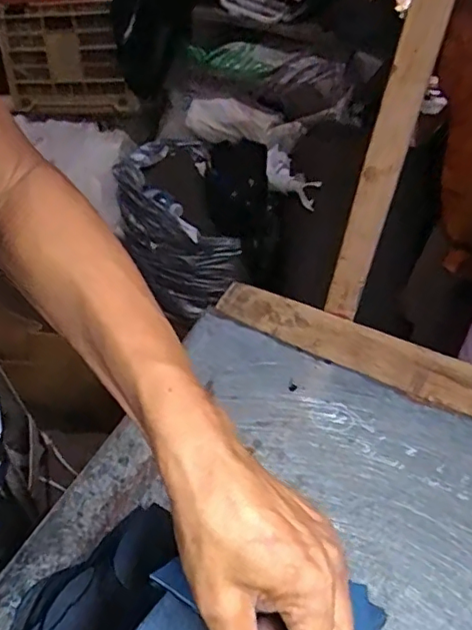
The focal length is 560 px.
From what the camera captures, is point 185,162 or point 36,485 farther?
point 185,162

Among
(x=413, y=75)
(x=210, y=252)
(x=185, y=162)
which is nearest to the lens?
(x=413, y=75)

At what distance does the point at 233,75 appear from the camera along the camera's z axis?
5.103ft

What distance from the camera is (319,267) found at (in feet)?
4.454

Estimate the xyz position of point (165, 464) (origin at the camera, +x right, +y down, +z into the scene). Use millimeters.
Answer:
(-34, 73, 268)

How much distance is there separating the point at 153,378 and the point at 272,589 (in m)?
0.116

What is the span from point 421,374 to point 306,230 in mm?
812

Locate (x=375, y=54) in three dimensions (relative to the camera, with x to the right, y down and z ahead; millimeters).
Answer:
(341, -633, 1421)

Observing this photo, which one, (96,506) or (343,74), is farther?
(343,74)

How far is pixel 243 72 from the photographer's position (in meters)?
1.548

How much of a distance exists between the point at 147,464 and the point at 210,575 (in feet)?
0.911

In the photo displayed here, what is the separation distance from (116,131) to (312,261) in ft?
2.558

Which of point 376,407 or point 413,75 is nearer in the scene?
point 413,75

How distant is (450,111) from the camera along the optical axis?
1.294 m

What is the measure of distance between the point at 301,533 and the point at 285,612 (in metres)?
0.035

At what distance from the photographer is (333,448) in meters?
0.558

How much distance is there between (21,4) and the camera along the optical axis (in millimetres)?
1688

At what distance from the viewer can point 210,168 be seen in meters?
1.457

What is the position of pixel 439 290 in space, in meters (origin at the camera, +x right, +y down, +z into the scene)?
(0.526, -0.059, 1.467)

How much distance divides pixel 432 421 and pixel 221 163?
1027 millimetres

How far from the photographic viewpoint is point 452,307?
1458mm

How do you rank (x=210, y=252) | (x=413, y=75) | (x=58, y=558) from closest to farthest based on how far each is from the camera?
(x=58, y=558) < (x=413, y=75) < (x=210, y=252)

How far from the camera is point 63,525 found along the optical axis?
1.522 ft
